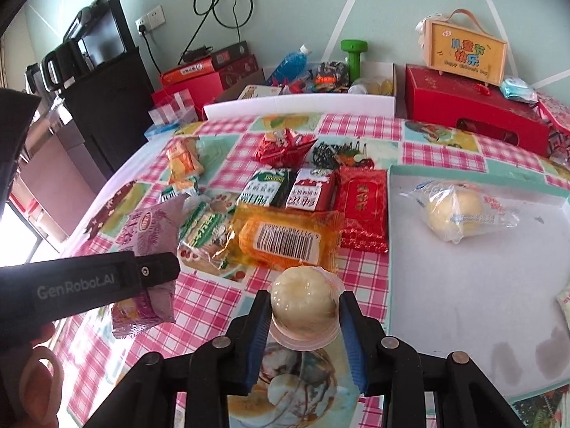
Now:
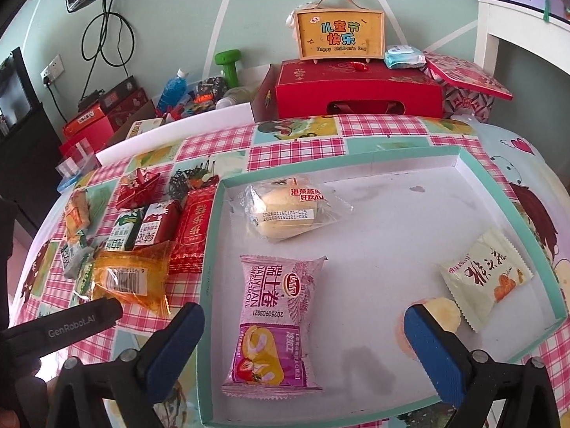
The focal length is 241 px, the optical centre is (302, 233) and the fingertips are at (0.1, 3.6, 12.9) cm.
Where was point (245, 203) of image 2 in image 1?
[417, 195]
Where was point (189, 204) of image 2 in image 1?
[347, 179]
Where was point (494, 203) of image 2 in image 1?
out of view
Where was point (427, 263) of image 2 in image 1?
[546, 283]
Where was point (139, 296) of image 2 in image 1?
[304, 264]
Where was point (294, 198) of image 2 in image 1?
[485, 205]
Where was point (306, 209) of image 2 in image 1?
[494, 216]
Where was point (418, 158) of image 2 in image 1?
[539, 193]
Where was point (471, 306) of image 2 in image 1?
out of view
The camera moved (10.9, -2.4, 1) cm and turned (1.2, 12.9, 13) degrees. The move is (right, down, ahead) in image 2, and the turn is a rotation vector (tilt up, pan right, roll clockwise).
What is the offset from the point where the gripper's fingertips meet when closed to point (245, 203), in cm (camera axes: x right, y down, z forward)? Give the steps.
Match in image 1: (417, 195)
Lens distortion: too large to triangulate
Depth ≈ 20.1 cm
Right of the camera = (x - centre x) × depth / focal length = (245 - 302) × 20.1 / 241 = -4.8 cm
Down from the camera = (y - centre y) × depth / focal length = (203 - 233) × 20.1 / 241 = -2.5 cm
Offset = (right, down, depth) - fingertips = (-4.8, -2.5, 20.1) - (0.1, 3.6, 12.9) = (-4.9, -6.1, 7.2) cm
Between the fingers? no
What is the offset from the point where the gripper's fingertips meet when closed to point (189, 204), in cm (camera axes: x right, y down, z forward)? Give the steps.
Match in image 1: (347, 179)
Lens distortion: too large to triangulate
Depth ≈ 26.0 cm
Right of the camera ≈ -13.2 cm
Down from the camera ≈ -3.4 cm
Offset = (right, down, depth) - fingertips = (-13.2, -3.4, 26.0) - (0.1, 3.6, 12.9) = (-13.3, -7.0, 13.1) cm
Between the fingers? no
